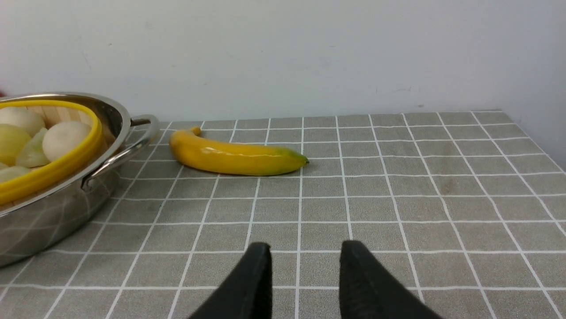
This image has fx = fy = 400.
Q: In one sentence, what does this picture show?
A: It shows a tiled surface against a pale wall, with a banana lying toward the back, a metal container of pale rounded items at the left, and dark gripper fingertips at the bottom.
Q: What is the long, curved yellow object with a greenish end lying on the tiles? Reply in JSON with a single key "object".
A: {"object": "banana"}
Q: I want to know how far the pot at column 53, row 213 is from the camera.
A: 353 mm
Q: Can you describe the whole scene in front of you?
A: I'm looking at a tiled surface with dark grout lines that runs back to a plain, pale wall. A yellow banana-shaped object with a greenish end lies near the back, and a metal container with a handle, holding a yellow-rimmed item and some pale rounded things, is partly in view on the left. The dark tips of my gripper show at the bottom edge.
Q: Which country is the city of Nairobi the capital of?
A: Kenya
